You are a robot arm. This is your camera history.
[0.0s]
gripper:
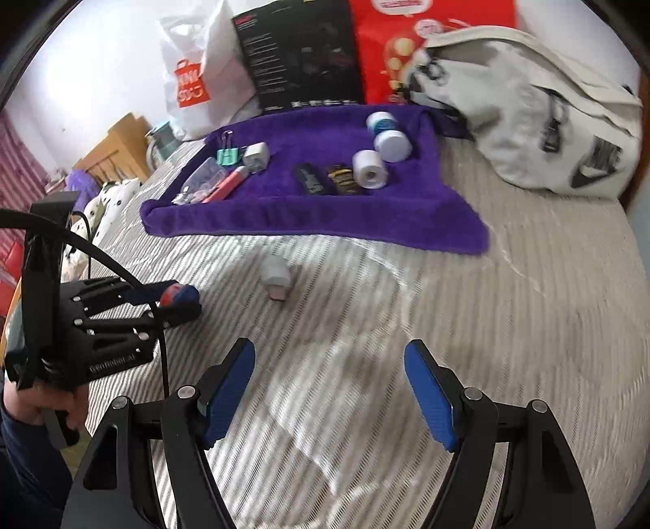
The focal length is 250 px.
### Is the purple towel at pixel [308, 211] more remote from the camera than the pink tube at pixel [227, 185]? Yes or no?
No.

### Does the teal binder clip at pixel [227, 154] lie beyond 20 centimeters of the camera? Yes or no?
Yes.

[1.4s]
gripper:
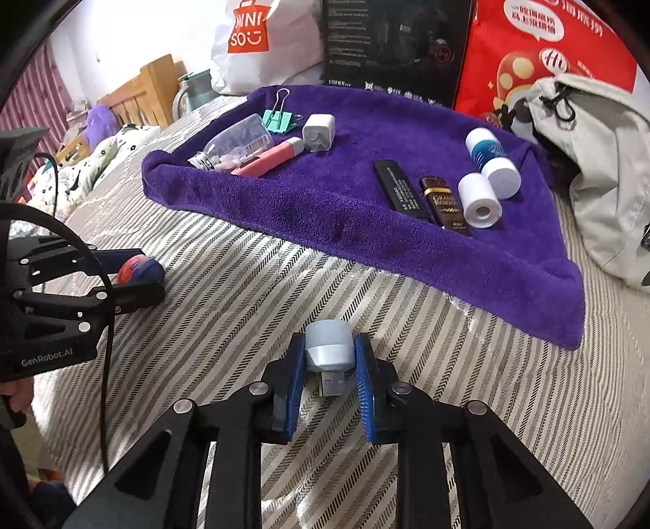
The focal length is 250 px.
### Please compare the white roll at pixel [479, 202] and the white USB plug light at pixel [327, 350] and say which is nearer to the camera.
The white USB plug light.

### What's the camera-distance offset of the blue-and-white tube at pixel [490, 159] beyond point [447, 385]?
5.2 centimeters.

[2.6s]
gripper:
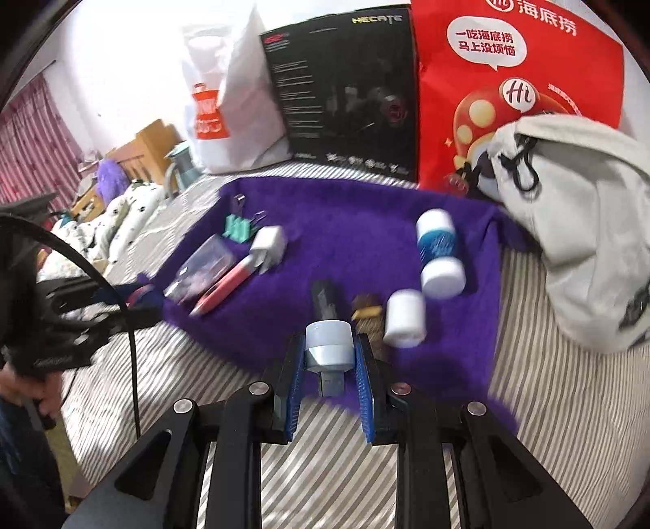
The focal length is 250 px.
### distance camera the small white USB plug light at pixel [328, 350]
10.5 centimeters.

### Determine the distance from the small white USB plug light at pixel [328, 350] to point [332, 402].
8.6 centimeters.

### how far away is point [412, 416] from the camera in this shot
6.4 centimeters.

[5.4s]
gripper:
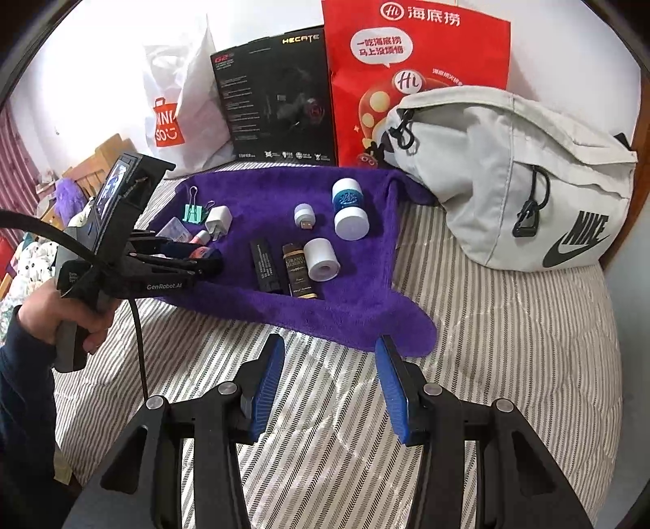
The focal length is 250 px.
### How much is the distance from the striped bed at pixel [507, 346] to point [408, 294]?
11.1 centimeters.

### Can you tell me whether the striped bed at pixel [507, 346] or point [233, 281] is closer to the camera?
The striped bed at pixel [507, 346].

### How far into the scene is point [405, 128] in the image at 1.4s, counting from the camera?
23.5 centimeters.

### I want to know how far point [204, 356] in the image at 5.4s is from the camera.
20.5 centimeters.

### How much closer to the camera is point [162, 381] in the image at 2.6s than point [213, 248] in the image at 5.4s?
6.4 centimeters.

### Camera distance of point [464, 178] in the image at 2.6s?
23.5 centimeters.

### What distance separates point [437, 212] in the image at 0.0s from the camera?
17.0 centimeters.

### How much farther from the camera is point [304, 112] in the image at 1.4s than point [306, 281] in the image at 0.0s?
6.3 centimeters.

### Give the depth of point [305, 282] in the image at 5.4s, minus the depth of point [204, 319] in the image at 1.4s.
9.5 centimeters.

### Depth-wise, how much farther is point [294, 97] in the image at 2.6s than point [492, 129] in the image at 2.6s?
11.4 centimeters.

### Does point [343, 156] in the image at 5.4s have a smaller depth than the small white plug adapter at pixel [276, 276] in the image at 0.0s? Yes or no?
No.

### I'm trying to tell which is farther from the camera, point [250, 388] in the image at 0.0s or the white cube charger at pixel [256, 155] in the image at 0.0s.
The white cube charger at pixel [256, 155] in the image at 0.0s.

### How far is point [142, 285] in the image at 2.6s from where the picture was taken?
17.2 centimeters.

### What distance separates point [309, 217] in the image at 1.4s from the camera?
13.9 centimeters.

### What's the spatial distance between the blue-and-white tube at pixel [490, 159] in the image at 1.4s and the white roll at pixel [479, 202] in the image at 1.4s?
6.3 centimeters.

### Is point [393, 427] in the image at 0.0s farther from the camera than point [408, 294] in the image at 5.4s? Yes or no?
No.

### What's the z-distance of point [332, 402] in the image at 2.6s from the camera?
16.7 centimeters.

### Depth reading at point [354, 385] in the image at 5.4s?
18.2 centimeters.

